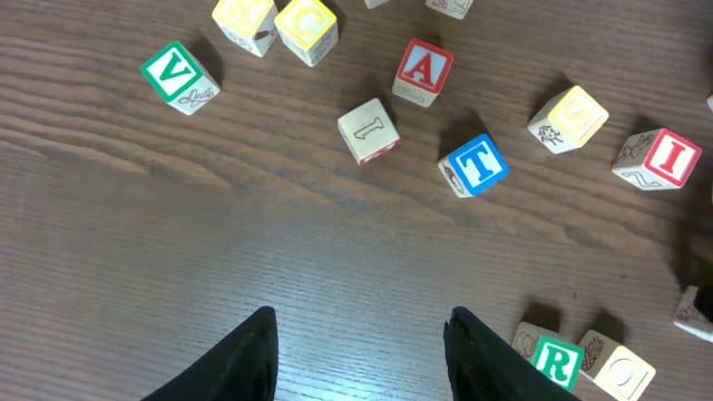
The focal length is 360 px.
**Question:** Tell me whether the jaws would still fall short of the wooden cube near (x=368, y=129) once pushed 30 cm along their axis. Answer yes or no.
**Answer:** no

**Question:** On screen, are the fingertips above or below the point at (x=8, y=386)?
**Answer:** The fingertips appear above the point at (x=8, y=386) in the frame.

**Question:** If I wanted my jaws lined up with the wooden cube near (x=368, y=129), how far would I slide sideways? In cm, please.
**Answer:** Maybe 0.6 cm to the right.

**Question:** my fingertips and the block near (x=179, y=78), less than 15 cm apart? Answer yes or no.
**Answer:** no

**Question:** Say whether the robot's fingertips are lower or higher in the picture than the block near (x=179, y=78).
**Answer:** The robot's fingertips are lower in the picture.

